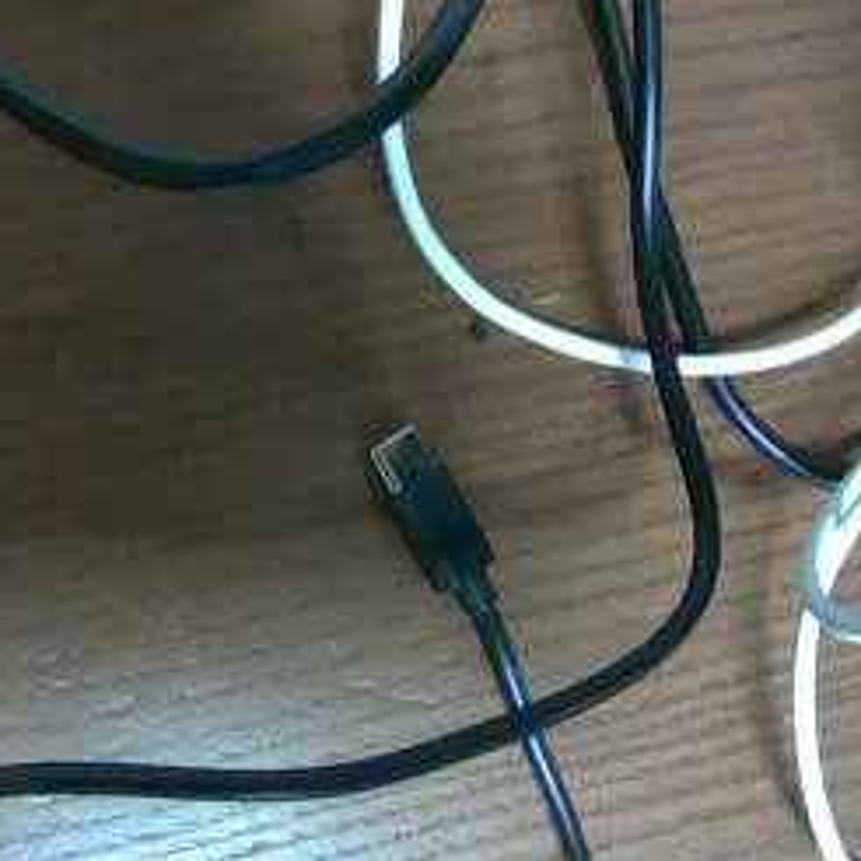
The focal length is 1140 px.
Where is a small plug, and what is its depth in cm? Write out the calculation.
Position in the image: (435, 523)
Endpoints: (391, 439), (478, 599)
Size in the image = √((478 − 391)² + (599 − 439)²) = 182 px
Actual size ≈ 2.6 cm
Depth = focal length × actual size / size in the image = 1140 × 2.6 / 182 = 16.3 cm
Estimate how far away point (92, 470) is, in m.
0.154
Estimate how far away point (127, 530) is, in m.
0.156
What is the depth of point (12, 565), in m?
0.153
